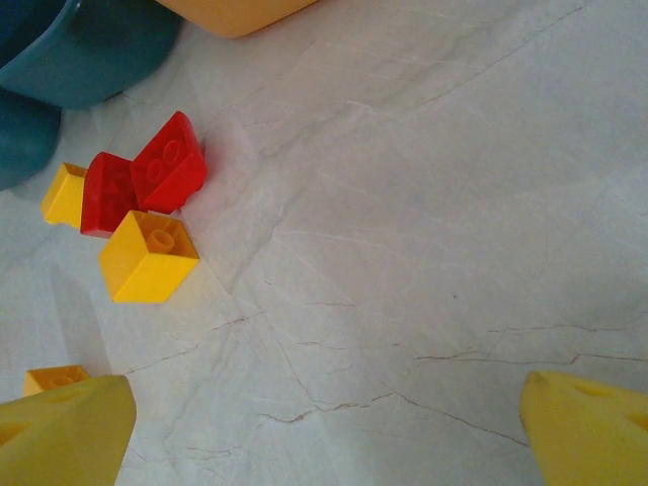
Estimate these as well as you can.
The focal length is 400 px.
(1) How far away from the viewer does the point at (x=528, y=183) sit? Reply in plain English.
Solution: The image puts the point at (x=528, y=183) at a depth of 13.2 centimeters.
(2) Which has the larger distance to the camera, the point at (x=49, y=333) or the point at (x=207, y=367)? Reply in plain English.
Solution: Between the point at (x=207, y=367) and the point at (x=49, y=333), the one that lies farther from the camera is the point at (x=49, y=333).
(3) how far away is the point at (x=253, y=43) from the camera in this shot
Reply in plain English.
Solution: The point at (x=253, y=43) is at a depth of 21.9 centimeters.
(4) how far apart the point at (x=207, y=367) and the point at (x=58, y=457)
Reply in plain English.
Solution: distance from the point at (x=207, y=367) to the point at (x=58, y=457) is roughly 13.8 centimeters
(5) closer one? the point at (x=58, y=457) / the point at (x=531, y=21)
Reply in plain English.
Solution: Of the point at (x=58, y=457) and the point at (x=531, y=21), the lower depth value goes to the point at (x=58, y=457).
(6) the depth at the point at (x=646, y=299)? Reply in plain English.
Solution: In this image, the depth of the point at (x=646, y=299) is roughly 11.1 centimeters.
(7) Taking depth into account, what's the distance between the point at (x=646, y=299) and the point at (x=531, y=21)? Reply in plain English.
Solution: Taking depth into account, the point at (x=646, y=299) and the point at (x=531, y=21) are 10.0 centimeters apart.
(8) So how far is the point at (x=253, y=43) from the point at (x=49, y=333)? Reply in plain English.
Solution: A straight line from the point at (x=253, y=43) to the point at (x=49, y=333) would be 26.3 centimeters long.
